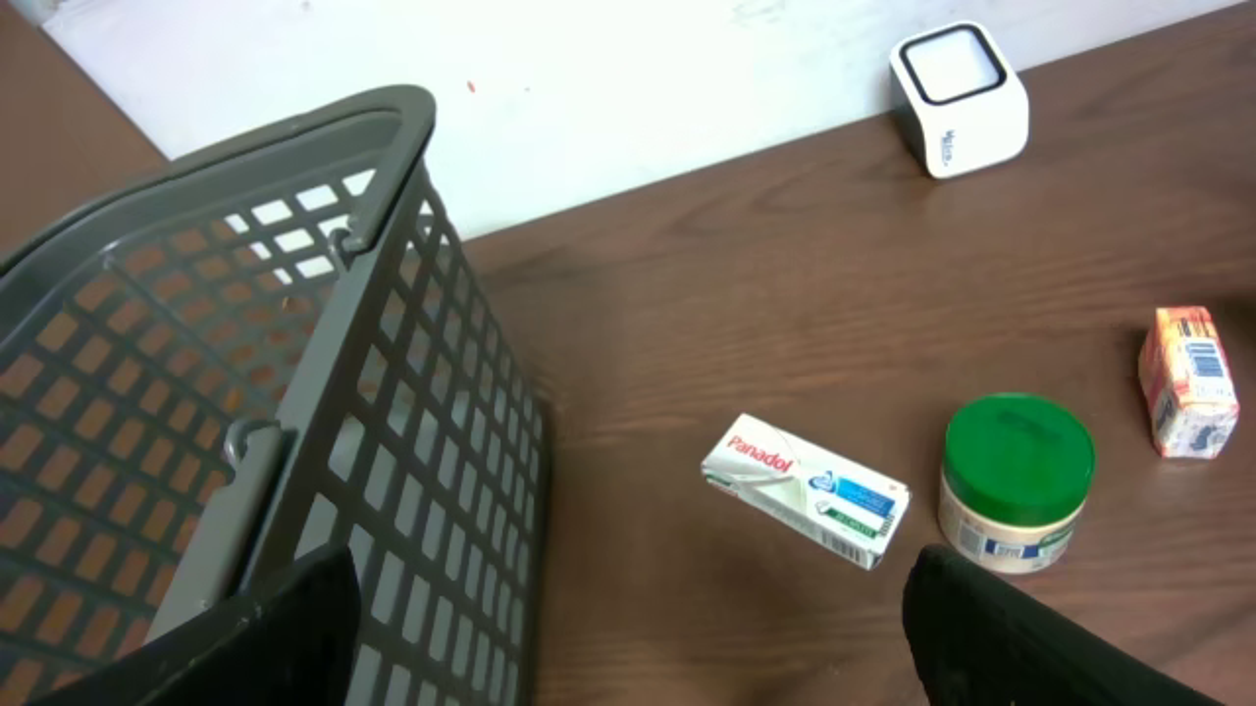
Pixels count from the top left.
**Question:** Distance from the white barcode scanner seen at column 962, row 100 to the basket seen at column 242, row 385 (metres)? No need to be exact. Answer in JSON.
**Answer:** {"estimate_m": 0.63}

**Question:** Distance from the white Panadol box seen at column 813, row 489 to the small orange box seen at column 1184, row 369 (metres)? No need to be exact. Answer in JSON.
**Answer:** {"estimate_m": 0.21}

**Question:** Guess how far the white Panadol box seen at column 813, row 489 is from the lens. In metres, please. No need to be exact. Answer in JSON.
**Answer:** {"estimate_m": 0.39}

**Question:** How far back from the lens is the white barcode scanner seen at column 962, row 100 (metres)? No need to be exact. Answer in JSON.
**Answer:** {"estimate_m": 0.54}

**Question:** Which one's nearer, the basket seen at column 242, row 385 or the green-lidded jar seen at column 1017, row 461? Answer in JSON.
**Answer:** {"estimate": "green-lidded jar"}

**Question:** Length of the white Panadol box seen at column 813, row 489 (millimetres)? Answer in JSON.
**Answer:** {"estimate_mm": 121}

